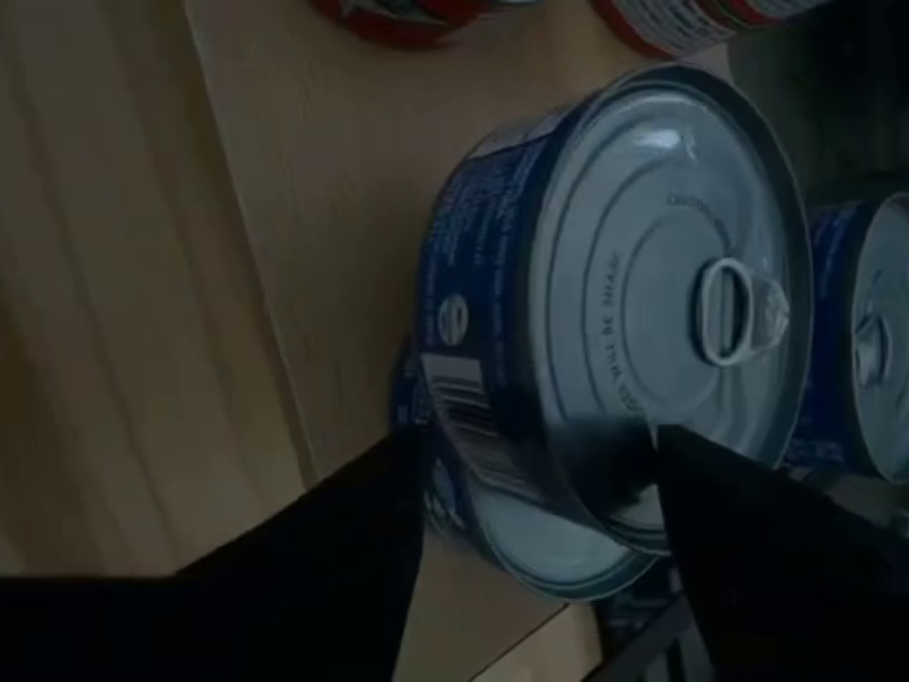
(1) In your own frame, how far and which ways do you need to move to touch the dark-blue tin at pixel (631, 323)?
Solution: 0.015 m to the right, then 0.023 m up, then 0.003 m forward
